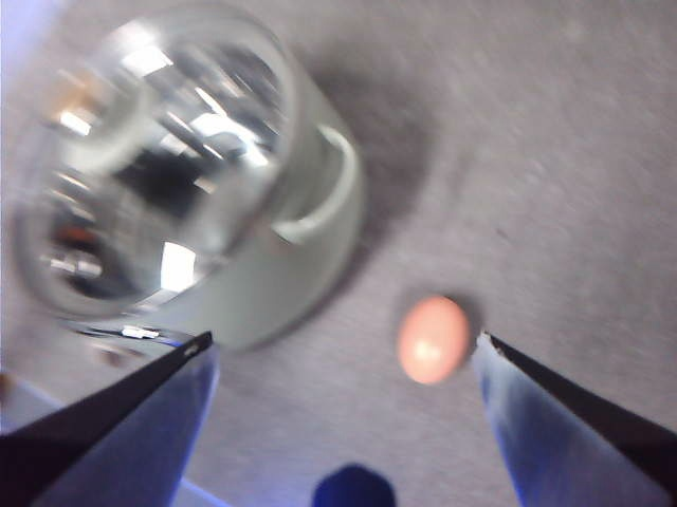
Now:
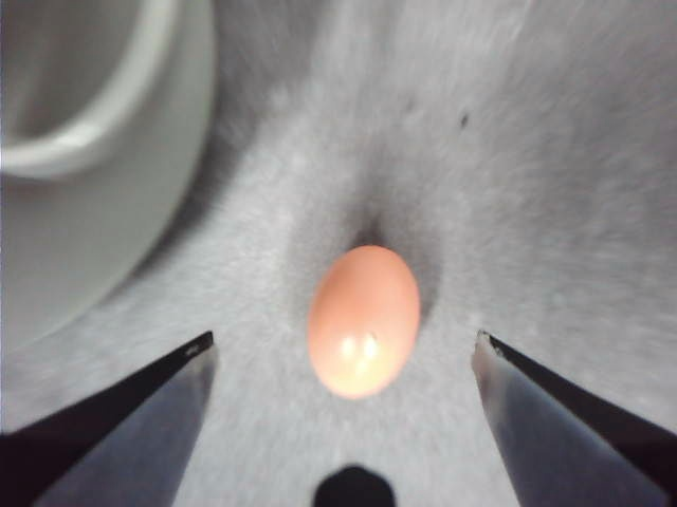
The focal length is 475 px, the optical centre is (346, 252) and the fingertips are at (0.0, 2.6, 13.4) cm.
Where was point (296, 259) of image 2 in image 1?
[398, 311]
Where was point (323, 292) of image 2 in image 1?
[408, 324]
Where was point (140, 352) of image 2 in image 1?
[304, 362]
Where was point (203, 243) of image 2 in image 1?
[346, 301]
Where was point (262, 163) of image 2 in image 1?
[383, 257]
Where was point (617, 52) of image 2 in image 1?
[595, 197]
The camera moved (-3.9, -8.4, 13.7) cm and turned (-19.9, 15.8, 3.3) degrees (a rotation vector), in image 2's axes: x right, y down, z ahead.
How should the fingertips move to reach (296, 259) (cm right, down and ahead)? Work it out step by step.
Same point in image 1: (398, 311)
Lens distortion: small
Corrected for the turn = (398, 311) rotated by (19.9, -15.8, -3.3) degrees = (263, 143)
Parallax in y = 143 - 259 = -116 px
Pixels from centre = 143 - 252 = -109 px
Depth = (focal length * move down - pixels from centre * move ahead) / parallax = (475 * (-8.4) - (-109) * 13.7) / (-116) = (-3990 - (-1493.3)) / (-116) = -2496.7 / (-116) = 21.5 cm
Right of the camera = (x - centre x) * depth / focal length = (296 - 346) * 21.5 / 475 = -2.3 cm
Down from the camera = (y - centre y) * depth / focal length = (259 - 252) * 21.5 / 475 = 0.3 cm
Offset = (right, down, depth) - fingertips = (-2.3, 0.3, 21.5) - (0.0, 2.6, 13.4) = (-2.3, -2.3, 8.1) cm
Between the fingers? no
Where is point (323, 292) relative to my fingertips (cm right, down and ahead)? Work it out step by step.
Same point in image 1: (408, 324)
Lens distortion: small
Corrected for the turn = (408, 324) rotated by (19.9, -15.8, -3.3) degrees = (274, 156)
Parallax in y = 156 - 292 = -136 px
Pixels from centre = 156 - 252 = -96 px
Depth = (focal length * move down - pixels from centre * move ahead) / parallax = (475 * (-8.4) - (-96) * 13.7) / (-136) = (-3990 - (-1315.2)) / (-136) = -2674.8 / (-136) = 19.7 cm
Right of the camera = (x - centre x) * depth / focal length = (323 - 346) * 19.7 / 475 = -1.0 cm
Down from the camera = (y - centre y) * depth / focal length = (292 - 252) * 19.7 / 475 = 1.7 cm
Offset = (right, down, depth) - fingertips = (-1.0, 1.7, 19.7) - (0.0, 2.6, 13.4) = (-1.0, -0.9, 6.3) cm
Between the fingers? no
